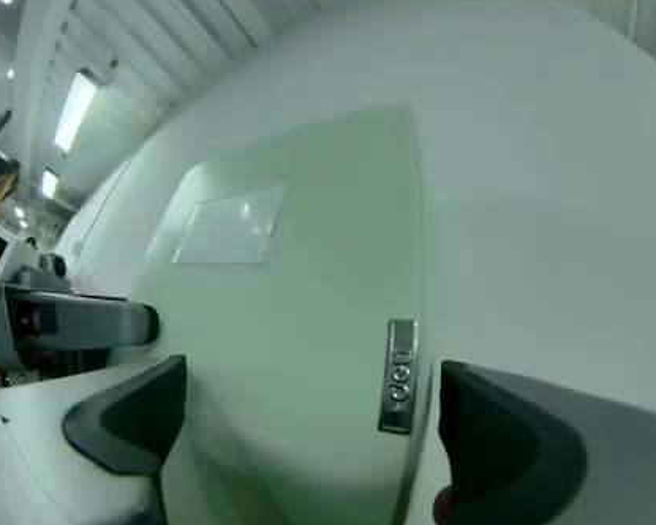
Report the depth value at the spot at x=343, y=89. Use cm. 35.3 cm
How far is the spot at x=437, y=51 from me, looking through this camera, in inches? 11.6 in
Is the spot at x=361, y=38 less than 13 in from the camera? no
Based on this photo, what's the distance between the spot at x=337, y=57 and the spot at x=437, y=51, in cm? 24.3 cm
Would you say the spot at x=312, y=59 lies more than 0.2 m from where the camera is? yes
